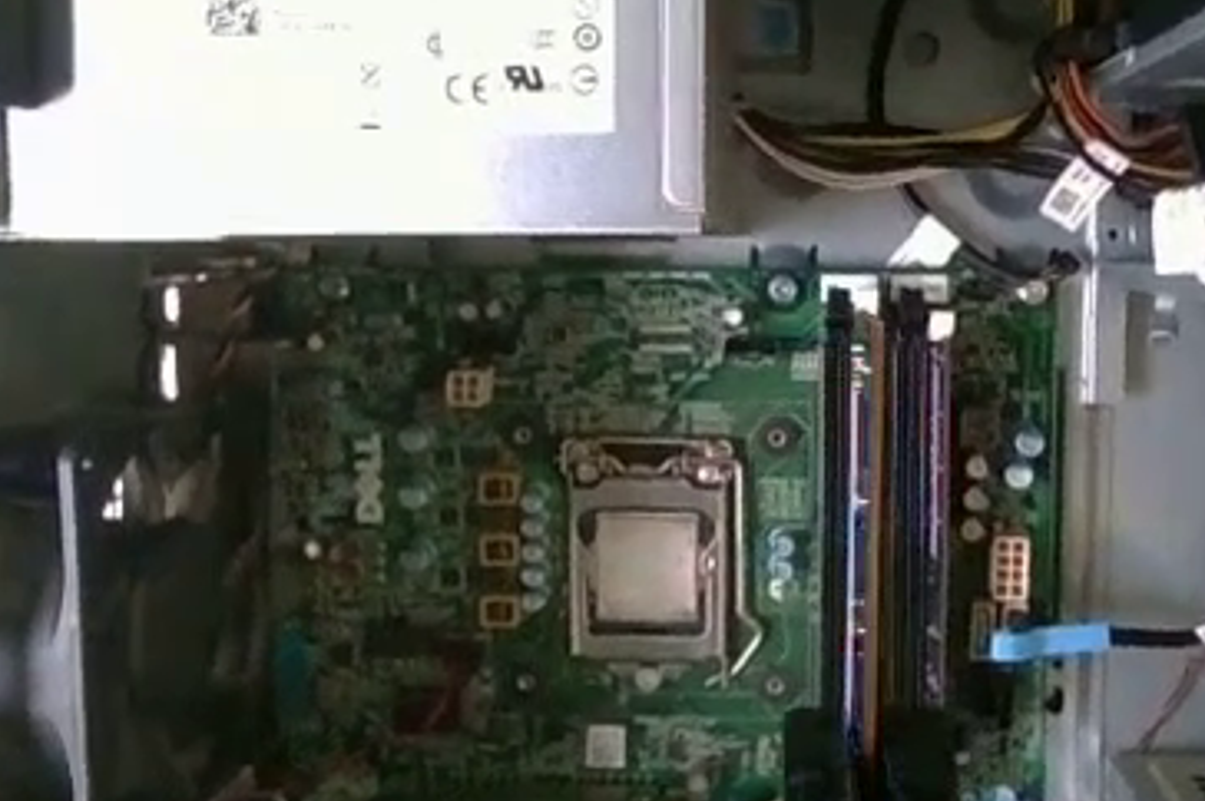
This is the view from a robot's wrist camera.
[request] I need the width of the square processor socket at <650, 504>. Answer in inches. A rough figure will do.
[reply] 2 in
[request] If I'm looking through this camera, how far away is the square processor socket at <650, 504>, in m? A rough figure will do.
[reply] 0.38 m
